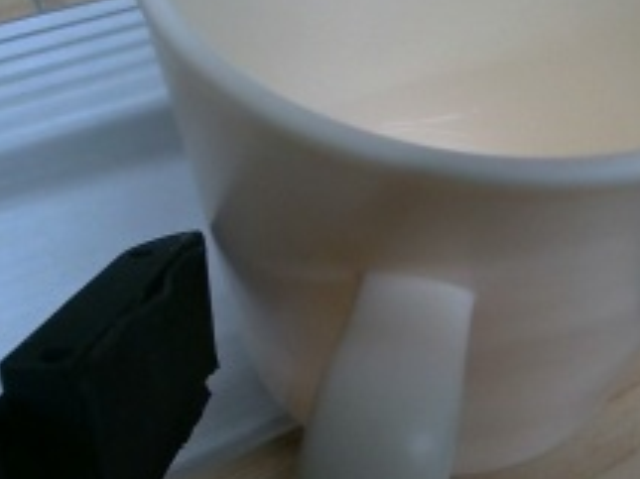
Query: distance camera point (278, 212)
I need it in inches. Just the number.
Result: 2.5
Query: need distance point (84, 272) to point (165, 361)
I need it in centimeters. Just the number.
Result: 8.1
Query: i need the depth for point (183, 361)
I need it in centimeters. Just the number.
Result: 8.8
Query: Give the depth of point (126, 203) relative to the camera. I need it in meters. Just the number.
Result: 0.166
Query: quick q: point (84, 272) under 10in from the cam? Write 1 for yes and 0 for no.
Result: 1
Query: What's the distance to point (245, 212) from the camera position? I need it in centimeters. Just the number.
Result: 6.9
